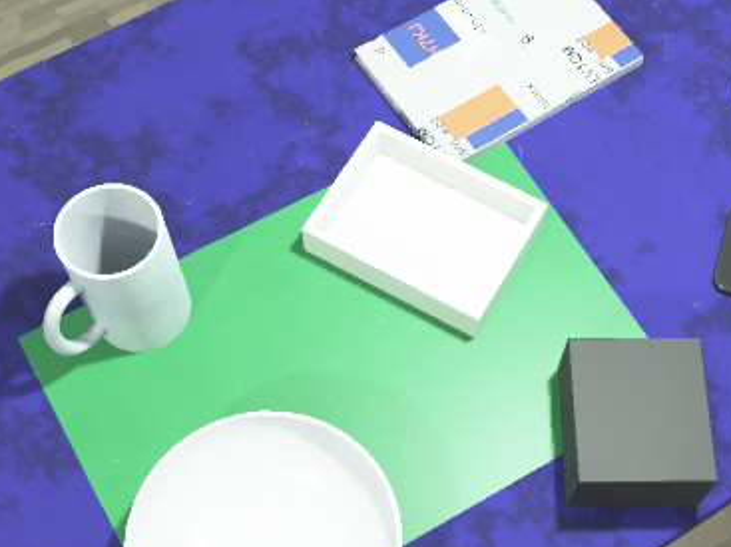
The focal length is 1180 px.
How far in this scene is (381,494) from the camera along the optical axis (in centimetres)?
74.6

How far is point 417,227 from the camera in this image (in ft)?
2.86

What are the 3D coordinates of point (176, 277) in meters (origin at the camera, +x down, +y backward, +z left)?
(0.003, -0.794, 0.126)

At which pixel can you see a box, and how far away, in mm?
(636, 422), 745 mm

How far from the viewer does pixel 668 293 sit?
33.37 inches

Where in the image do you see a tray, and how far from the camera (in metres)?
(425, 227), 0.872 metres

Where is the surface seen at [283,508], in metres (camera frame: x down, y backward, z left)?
(0.155, -0.775, 0.054)

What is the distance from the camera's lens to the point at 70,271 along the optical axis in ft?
2.44

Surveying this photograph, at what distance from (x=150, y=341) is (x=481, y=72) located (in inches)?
13.00

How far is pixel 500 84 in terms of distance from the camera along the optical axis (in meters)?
0.92

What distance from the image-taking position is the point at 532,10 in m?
0.95

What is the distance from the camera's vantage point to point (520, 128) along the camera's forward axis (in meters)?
0.91

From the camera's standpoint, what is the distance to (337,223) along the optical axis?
2.869 ft
